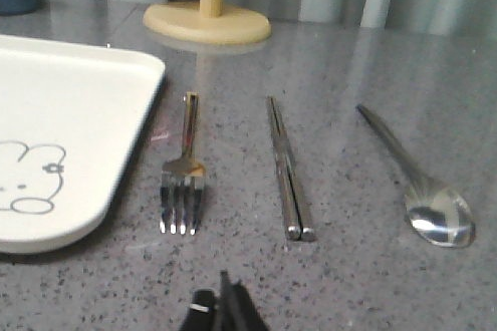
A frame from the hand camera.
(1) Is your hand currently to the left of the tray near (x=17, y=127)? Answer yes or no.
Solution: No.
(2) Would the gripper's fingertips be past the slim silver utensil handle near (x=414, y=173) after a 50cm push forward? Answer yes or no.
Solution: Yes.
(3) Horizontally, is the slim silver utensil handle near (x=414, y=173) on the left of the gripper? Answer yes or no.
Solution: No.
